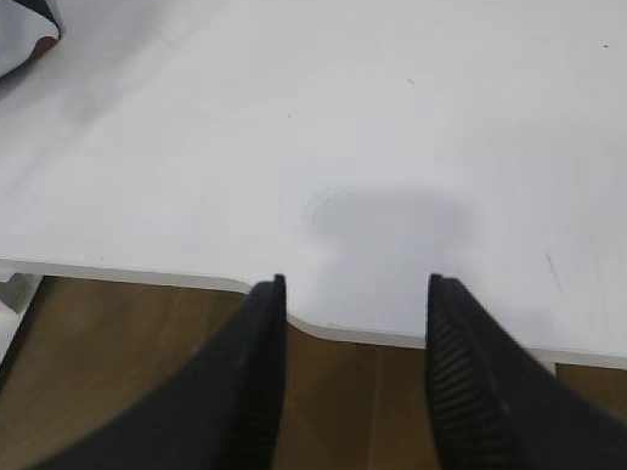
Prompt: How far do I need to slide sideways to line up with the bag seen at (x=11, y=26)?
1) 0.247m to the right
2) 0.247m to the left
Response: 2

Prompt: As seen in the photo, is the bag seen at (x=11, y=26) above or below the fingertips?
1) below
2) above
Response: 2

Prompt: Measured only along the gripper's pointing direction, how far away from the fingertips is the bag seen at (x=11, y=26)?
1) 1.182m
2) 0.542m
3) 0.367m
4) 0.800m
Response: 3

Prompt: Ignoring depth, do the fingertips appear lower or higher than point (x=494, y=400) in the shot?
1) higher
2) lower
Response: 1

